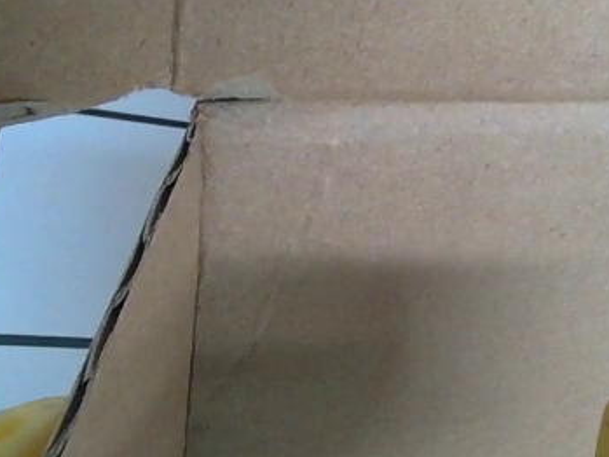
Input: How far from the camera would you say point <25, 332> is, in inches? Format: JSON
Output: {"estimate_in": 9.7}
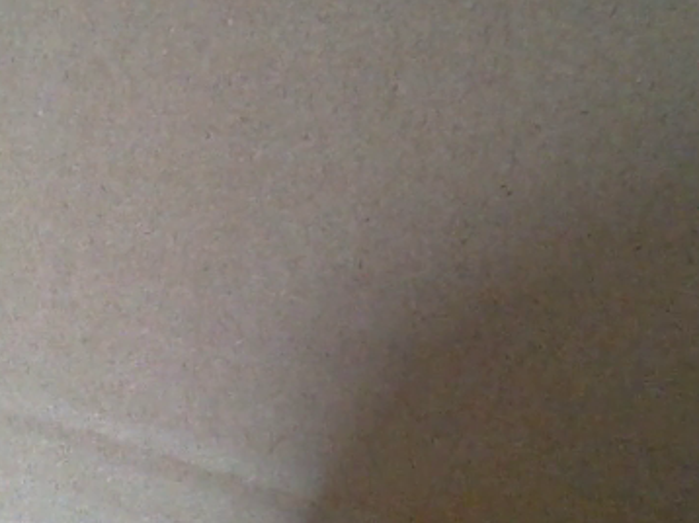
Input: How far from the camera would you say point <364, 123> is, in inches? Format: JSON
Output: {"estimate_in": 3.6}
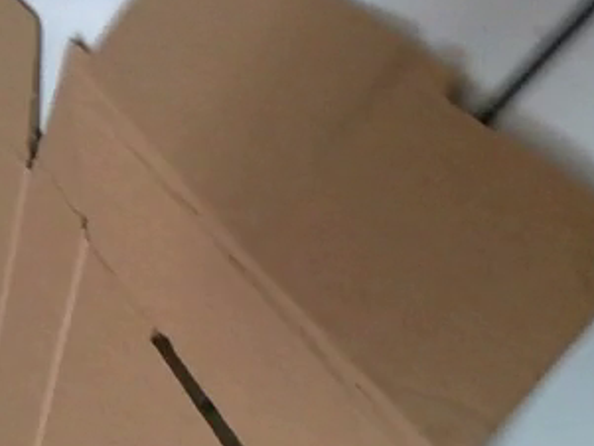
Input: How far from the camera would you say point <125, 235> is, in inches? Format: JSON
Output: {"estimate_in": 9.5}
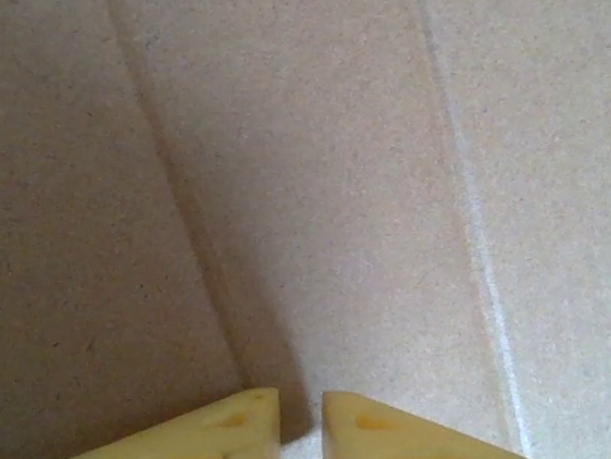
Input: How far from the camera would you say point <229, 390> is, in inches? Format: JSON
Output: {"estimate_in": 3.7}
